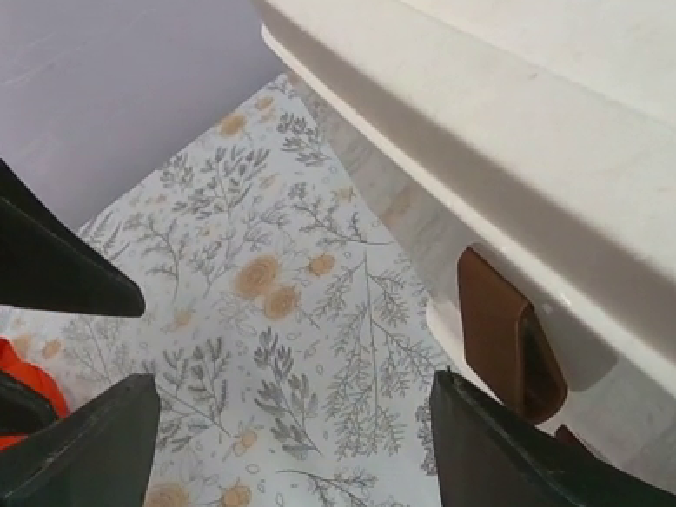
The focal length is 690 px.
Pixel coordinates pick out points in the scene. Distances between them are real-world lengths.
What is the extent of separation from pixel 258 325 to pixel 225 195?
0.170 metres

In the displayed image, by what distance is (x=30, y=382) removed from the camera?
0.491 m

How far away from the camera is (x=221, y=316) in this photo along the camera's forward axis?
50.0cm

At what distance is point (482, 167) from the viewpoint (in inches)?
4.24

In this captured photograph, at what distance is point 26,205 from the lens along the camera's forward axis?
25.0cm

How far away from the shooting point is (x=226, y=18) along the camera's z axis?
0.692m

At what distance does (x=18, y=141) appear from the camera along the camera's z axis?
0.670 m

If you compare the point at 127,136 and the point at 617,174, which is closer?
the point at 617,174

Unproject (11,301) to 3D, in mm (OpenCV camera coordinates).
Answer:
(-134, 20, 272)

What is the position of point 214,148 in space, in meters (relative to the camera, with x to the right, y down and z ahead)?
(-0.121, -0.102, 0.668)

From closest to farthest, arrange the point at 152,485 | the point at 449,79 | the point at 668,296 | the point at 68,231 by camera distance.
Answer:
the point at 668,296, the point at 449,79, the point at 68,231, the point at 152,485

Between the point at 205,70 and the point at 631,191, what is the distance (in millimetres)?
671

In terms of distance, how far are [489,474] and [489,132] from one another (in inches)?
2.07

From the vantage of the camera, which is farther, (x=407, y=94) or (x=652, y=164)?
(x=407, y=94)

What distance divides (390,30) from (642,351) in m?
0.076

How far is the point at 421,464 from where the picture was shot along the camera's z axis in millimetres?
350

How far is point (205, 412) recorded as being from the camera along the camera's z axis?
0.444 m

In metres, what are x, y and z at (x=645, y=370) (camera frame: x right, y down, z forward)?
(0.041, 0.016, 0.092)

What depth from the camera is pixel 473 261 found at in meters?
0.132

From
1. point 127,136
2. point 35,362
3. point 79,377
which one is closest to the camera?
point 79,377

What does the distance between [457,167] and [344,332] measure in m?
0.324

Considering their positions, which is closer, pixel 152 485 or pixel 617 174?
pixel 617 174

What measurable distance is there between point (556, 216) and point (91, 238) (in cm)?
63.8
